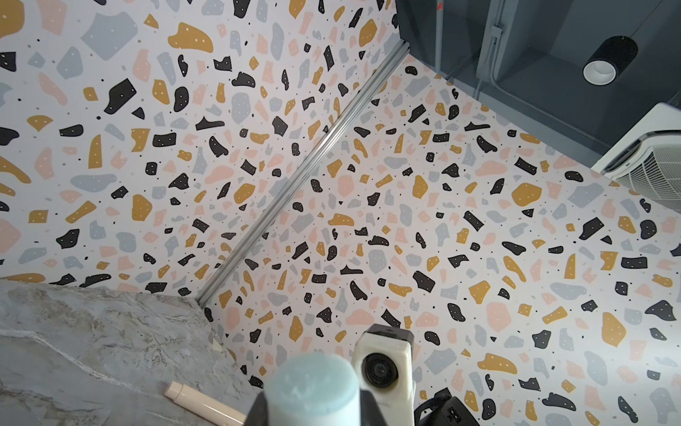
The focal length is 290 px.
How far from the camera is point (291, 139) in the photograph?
0.800 meters

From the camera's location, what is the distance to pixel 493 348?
2.193ft

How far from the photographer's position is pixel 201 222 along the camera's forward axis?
0.714m

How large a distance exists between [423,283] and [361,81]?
560 mm

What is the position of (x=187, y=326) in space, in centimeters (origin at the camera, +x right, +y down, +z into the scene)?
(-38.3, 26.7, 67.7)

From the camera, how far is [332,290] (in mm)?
790

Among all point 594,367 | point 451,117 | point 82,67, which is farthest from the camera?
point 451,117

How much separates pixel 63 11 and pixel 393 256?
73.0 centimetres

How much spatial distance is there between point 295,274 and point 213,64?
0.515m

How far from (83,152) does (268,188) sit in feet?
1.422

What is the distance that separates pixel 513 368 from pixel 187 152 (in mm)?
829

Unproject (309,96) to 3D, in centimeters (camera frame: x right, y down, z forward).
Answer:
(-8.3, -27.0, 77.0)

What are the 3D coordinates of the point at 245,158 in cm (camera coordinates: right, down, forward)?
(-23.6, -12.0, 71.1)

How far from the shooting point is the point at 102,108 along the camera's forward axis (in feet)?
1.463

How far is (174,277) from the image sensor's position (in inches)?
29.22

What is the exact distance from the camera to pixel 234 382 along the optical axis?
64.2 cm

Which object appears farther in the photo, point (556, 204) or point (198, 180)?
point (556, 204)

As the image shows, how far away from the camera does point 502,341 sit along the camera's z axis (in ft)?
2.199

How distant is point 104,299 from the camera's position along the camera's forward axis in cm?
54.7

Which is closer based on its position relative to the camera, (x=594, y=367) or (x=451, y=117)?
(x=594, y=367)

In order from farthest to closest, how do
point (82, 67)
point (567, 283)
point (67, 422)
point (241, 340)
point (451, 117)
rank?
1. point (451, 117)
2. point (241, 340)
3. point (567, 283)
4. point (82, 67)
5. point (67, 422)

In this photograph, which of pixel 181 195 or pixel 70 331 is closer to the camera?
pixel 70 331

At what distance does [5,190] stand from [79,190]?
87 mm
